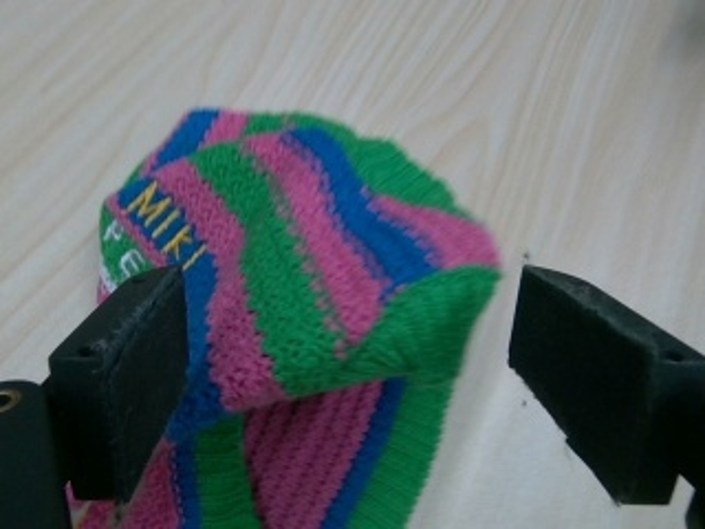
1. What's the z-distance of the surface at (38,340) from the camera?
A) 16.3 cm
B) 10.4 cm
A
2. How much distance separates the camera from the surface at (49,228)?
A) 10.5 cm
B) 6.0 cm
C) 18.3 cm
C
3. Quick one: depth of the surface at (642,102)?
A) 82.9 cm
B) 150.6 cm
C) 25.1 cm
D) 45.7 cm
C
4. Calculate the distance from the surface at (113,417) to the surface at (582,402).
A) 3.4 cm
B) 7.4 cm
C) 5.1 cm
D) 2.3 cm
B
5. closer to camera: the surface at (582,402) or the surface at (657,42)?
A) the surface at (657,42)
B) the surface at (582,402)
B
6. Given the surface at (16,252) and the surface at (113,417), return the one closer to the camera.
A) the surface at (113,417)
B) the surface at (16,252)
A
